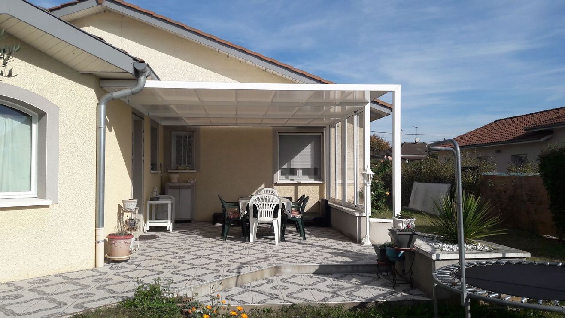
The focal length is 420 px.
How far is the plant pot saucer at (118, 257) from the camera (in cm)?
650.4
